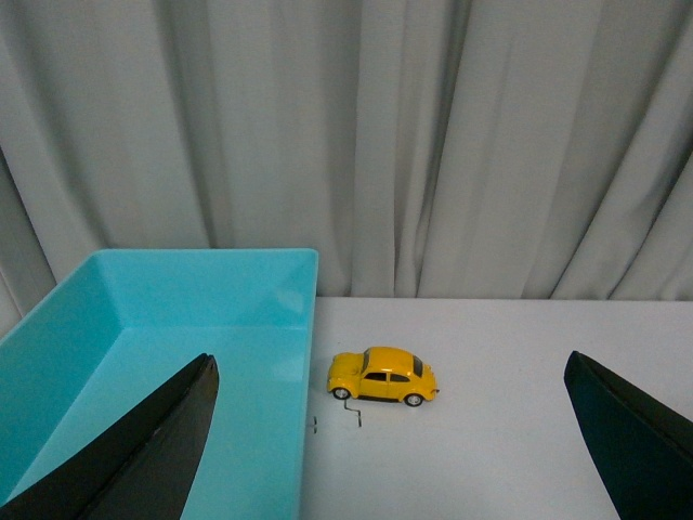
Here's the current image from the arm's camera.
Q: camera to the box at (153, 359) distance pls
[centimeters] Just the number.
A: 46.1
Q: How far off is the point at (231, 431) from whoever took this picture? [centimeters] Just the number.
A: 38.2
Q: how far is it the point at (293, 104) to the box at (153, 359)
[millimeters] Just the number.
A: 303
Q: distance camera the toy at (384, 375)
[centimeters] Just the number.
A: 39.4
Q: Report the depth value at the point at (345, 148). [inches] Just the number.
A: 17.8
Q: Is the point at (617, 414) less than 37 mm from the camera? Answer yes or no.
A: No.
